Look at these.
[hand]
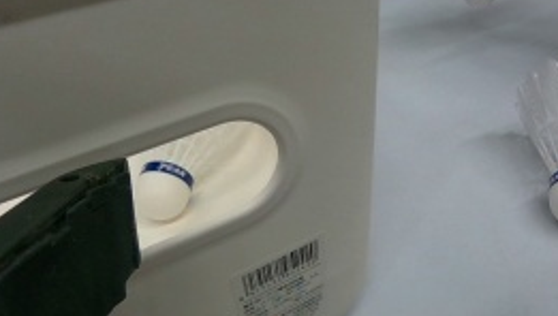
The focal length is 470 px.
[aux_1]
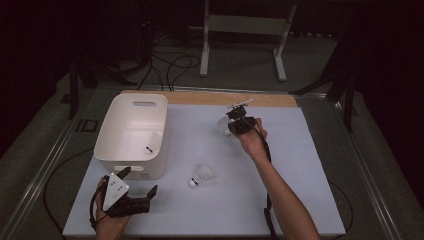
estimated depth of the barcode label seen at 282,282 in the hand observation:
14.2 centimeters.
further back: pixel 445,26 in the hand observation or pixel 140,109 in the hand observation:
Pixel 445,26 in the hand observation.
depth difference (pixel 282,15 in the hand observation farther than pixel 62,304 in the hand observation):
2.9 centimeters.
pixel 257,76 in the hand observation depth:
10.1 centimeters.
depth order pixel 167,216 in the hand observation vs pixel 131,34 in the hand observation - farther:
Pixel 167,216 in the hand observation.
